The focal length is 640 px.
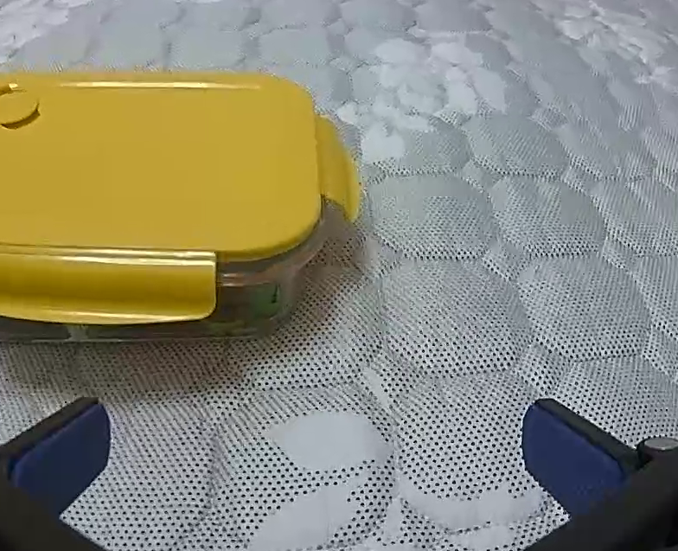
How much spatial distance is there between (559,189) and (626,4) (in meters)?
0.422

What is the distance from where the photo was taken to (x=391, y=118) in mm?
424

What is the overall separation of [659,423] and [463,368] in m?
0.095

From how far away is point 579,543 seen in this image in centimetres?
6.6

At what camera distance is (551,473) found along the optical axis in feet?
0.412

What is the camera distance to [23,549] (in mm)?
61

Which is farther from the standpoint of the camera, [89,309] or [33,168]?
[33,168]

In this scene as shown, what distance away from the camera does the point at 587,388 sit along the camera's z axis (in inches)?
10.73

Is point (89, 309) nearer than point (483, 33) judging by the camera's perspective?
Yes

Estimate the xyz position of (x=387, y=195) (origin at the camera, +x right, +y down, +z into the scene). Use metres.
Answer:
(0.028, -0.045, 0.364)

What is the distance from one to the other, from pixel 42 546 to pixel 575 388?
9.97 inches

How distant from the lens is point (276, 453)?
244mm

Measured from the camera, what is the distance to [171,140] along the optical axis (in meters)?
0.282

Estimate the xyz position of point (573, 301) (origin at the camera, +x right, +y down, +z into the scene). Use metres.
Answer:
(0.119, 0.014, 0.311)

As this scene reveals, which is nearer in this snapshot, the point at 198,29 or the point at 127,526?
the point at 127,526

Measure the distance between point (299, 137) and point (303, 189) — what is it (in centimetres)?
4.1

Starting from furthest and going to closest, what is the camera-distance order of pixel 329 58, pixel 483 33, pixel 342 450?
pixel 483 33, pixel 329 58, pixel 342 450

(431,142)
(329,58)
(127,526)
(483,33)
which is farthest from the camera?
(483,33)

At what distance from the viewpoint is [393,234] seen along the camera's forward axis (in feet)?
1.119

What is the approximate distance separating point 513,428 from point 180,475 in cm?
13.5

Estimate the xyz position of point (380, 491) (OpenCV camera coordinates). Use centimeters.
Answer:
(1.6, 8.2, 23.5)

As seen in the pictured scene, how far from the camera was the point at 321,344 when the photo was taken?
28.5 centimetres

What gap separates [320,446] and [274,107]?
0.535ft
